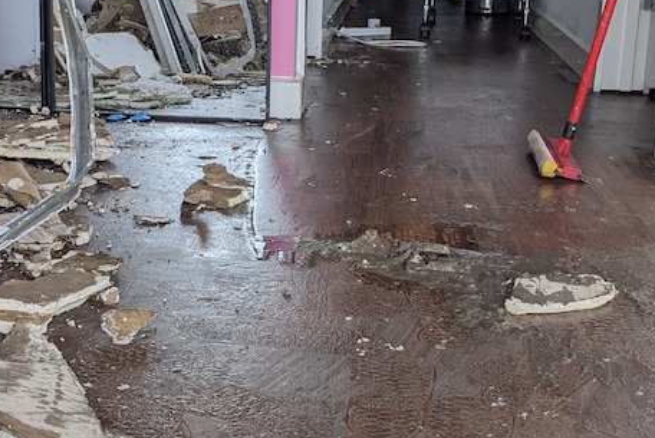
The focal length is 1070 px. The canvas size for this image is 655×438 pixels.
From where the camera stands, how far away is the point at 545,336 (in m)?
1.98

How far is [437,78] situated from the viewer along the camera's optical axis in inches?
192

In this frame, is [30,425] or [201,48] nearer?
[30,425]

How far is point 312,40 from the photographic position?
529cm

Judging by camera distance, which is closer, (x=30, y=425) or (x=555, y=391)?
(x=30, y=425)

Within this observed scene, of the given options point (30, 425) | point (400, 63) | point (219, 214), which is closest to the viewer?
point (30, 425)

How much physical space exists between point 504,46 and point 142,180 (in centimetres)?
356

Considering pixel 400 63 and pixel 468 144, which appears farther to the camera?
pixel 400 63

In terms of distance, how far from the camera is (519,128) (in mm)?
3854

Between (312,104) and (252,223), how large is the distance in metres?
1.64

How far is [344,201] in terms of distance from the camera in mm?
2824

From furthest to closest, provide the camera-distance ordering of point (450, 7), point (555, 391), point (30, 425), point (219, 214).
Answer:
point (450, 7)
point (219, 214)
point (555, 391)
point (30, 425)

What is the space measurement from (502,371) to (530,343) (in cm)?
14

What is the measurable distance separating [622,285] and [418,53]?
11.5 feet

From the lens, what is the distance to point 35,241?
7.74ft

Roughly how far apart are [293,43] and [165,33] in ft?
1.49

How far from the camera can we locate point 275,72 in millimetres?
3816

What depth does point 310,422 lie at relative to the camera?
161 centimetres

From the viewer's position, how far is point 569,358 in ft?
6.19

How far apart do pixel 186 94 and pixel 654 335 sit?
225 centimetres

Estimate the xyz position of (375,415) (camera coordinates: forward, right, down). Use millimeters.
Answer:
(1647, 74, 303)

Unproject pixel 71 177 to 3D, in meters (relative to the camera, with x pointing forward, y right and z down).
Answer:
(2.77, -0.67, -0.11)

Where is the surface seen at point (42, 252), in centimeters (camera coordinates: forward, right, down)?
(230, -62, 7)
